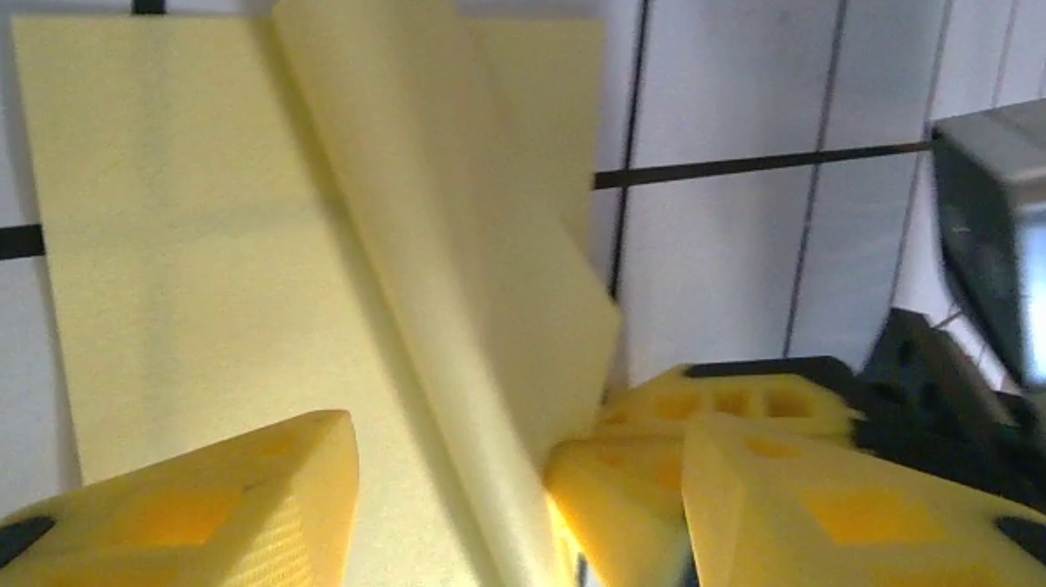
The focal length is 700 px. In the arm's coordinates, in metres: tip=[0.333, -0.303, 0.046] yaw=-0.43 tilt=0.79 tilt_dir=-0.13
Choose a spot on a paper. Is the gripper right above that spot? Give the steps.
Paper: at (212, 207)
Going straight down, the gripper lands at: (368, 352)
Gap right in the image ≈ -0.024 m
Gap up in the image ≈ 0.030 m
Image right, in the arm's axes = (cos(yaw), sin(yaw)) = (cos(-0.43), sin(-0.43)) = (0.909, -0.417)
Image up, in the arm's axes = (-sin(yaw), cos(yaw)) = (0.417, 0.909)
Move = gap right × image right + gap up × image up = -0.024 × (0.909, -0.417) + 0.030 × (0.417, 0.909) = (-0.009, 0.037) m
Target = tip + move = (0.333, -0.303) + (-0.009, 0.037) = (0.324, -0.266) m
Length of the move = √((-0.009)² + 0.037²) = 0.038 m
Lined up (within 0.02 m)? 0.038 ≥ 0.02, so no
